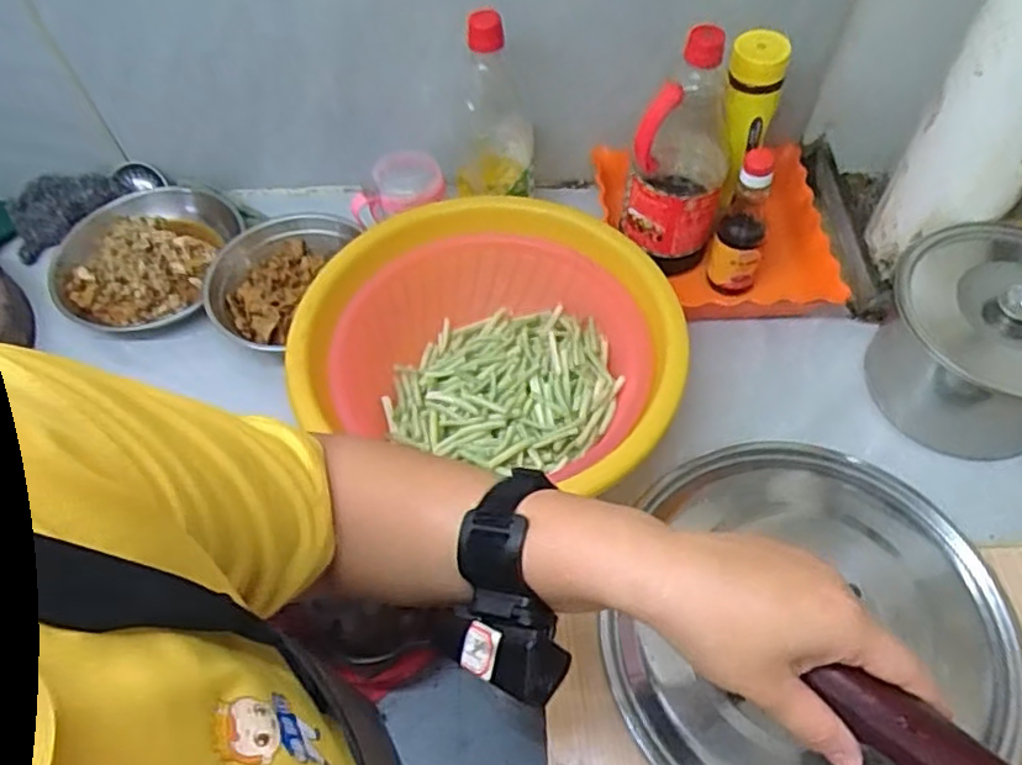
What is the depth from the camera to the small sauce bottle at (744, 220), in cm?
75.1
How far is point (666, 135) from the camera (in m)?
0.69
